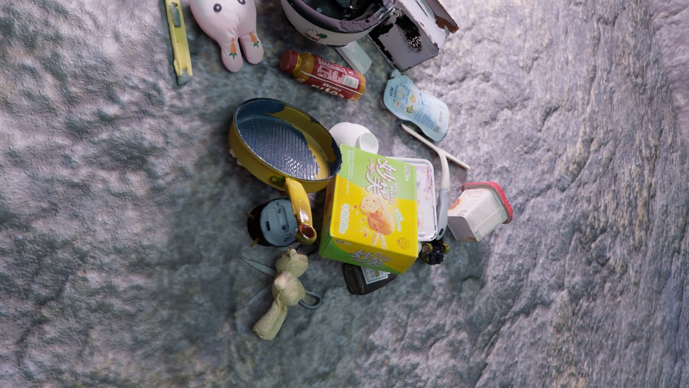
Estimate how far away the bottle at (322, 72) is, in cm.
95.1
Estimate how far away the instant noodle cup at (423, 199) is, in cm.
102.9
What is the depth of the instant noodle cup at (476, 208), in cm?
115.7
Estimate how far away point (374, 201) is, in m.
0.846
